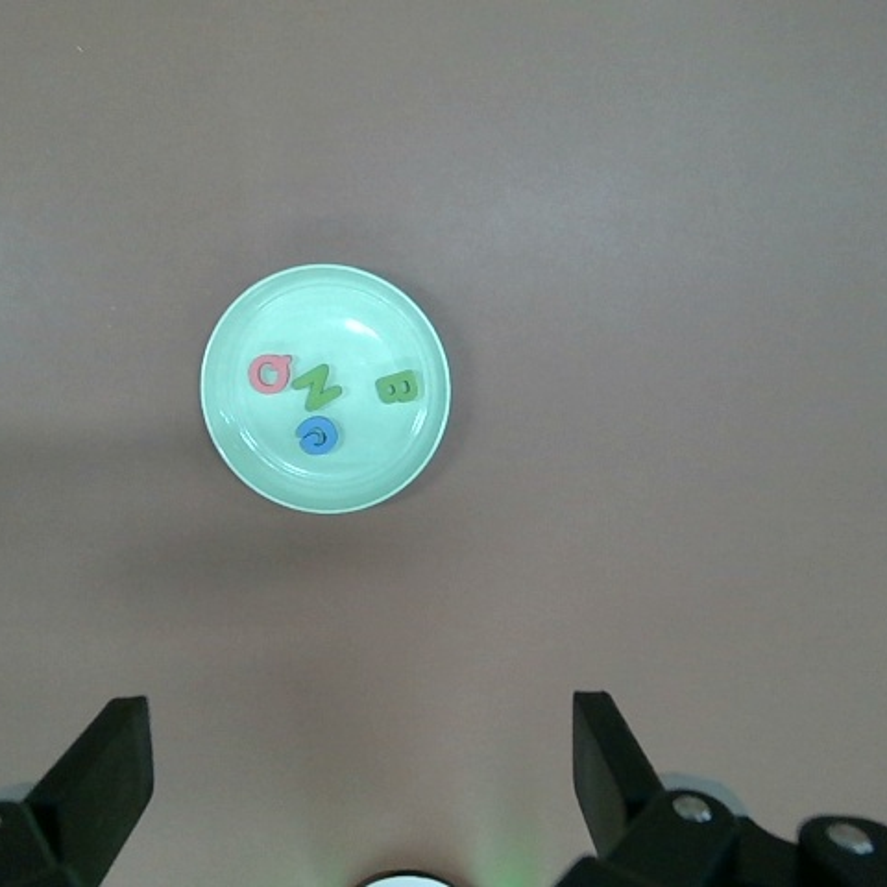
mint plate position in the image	(x=246, y=461)
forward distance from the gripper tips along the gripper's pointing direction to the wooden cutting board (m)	Not in view
